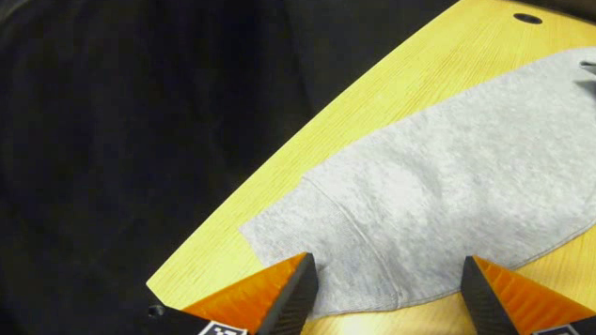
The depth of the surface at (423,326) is 4.8 in.
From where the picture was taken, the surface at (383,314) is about 5.2 in away.
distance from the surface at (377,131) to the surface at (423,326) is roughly 6.0 in
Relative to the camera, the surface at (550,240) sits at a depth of 4.9 in.
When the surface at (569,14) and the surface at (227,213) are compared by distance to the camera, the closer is the surface at (227,213).
